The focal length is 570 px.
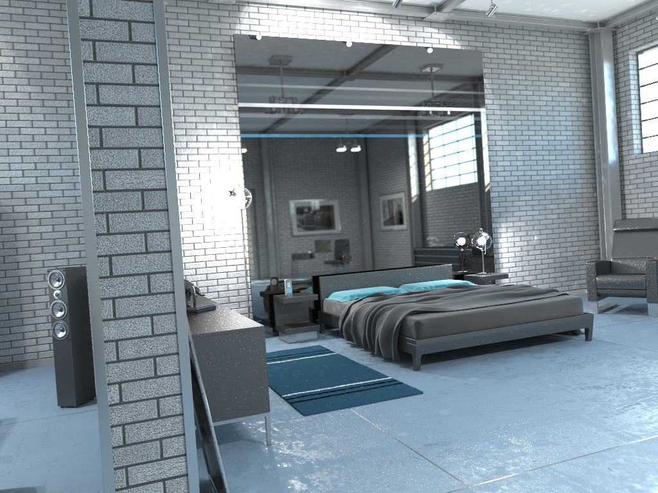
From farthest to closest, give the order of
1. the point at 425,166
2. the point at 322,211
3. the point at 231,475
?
the point at 425,166, the point at 322,211, the point at 231,475

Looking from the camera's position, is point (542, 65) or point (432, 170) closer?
point (432, 170)

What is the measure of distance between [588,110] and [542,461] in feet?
23.7

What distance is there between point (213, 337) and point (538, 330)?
3204 millimetres

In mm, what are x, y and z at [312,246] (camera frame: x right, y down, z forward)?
(-196, -4, 6809)

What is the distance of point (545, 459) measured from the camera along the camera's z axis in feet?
9.18

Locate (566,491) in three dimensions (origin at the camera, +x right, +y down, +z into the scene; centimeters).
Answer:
(103, 106, 246)

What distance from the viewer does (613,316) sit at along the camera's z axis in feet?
21.4

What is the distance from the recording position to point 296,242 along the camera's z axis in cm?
673

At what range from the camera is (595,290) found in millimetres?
6760

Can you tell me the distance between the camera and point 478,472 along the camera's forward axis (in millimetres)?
2710

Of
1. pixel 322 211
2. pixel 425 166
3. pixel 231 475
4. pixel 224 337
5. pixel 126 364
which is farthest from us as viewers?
pixel 425 166

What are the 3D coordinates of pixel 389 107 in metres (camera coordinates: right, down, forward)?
(0.77, -1.76, 7.19)

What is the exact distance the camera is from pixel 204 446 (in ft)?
8.88

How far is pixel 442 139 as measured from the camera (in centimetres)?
748

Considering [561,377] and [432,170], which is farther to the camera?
[432,170]

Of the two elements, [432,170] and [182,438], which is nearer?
[182,438]

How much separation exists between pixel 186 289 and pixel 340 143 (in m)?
3.48

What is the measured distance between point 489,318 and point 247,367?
101 inches

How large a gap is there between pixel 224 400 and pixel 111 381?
1.29m

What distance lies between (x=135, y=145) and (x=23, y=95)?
473 centimetres

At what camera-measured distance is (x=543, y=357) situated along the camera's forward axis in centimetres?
483

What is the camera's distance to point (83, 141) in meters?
1.88
